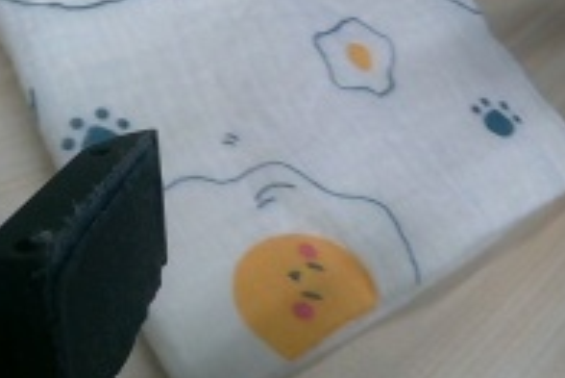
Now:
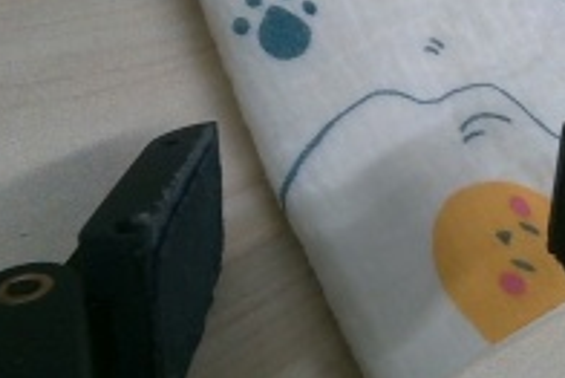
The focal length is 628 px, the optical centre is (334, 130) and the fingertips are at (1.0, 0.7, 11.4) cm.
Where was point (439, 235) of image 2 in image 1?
[239, 278]
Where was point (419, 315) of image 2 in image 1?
[221, 342]
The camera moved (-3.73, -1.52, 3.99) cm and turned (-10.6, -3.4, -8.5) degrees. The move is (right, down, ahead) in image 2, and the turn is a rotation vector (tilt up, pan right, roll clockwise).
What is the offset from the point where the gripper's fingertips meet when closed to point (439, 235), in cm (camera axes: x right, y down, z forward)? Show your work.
In image 1: (239, 278)
Lens distortion: small
Corrected for the turn = (239, 278) rotated by (10.6, 3.4, 8.5) degrees = (267, 147)
Shift in x = 267 - 439 = -172 px
Pixels from centre = 267 - 334 = -67 px
Depth = (focal length * move right - pixels from centre * move ahead) / shift = (628 * (-3.73) - (-67) * 3.99) / (-172) = (-2342.44 - (-267.33)) / (-172) = -2075.11 / (-172) = 12.1 cm
Right of the camera = (x - centre x) * depth / focal length = (439 - 334) * 12.1 / 628 = 2.0 cm
Down from the camera = (y - centre y) * depth / focal length = (235 - 130) * 12.1 / 628 = 2.0 cm
Offset = (right, down, depth) - fingertips = (2.0, 2.0, 12.1) - (1.0, 0.7, 11.4) = (1.0, 1.3, 0.7) cm
Would the fingertips close on that exact spot? maybe
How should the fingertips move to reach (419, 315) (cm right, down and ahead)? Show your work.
In image 1: (221, 342)
Lens distortion: small
Corrected for the turn = (221, 342) rotated by (10.6, 3.4, 8.5) degrees = (243, 203)
Shift in x = 243 - 419 = -176 px
Pixels from centre = 243 - 334 = -91 px
Depth = (focal length * move right - pixels from centre * move ahead) / shift = (628 * (-3.73) - (-91) * 3.99) / (-176) = (-2342.44 - (-363.09)) / (-176) = -1979.35 / (-176) = 11.2 cm
Right of the camera = (x - centre x) * depth / focal length = (419 - 334) * 11.2 / 628 = 1.5 cm
Down from the camera = (y - centre y) * depth / focal length = (315 - 130) * 11.2 / 628 = 3.3 cm
Offset = (right, down, depth) - fingertips = (1.5, 3.3, 11.2) - (1.0, 0.7, 11.4) = (0.5, 2.6, -0.2) cm
Would the fingertips close on that exact spot? no
